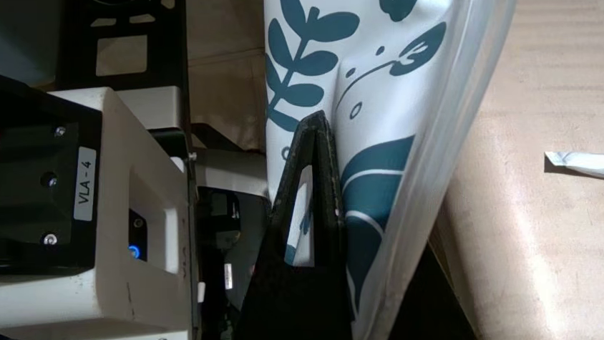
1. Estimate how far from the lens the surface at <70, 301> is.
23.8 centimeters from the camera.
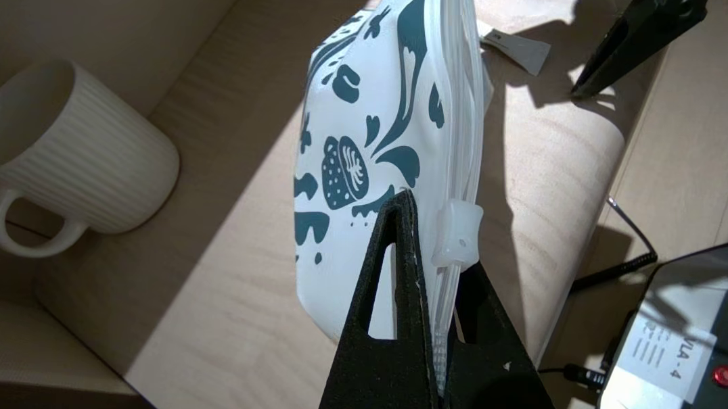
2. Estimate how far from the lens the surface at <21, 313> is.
30.7 centimeters from the camera.
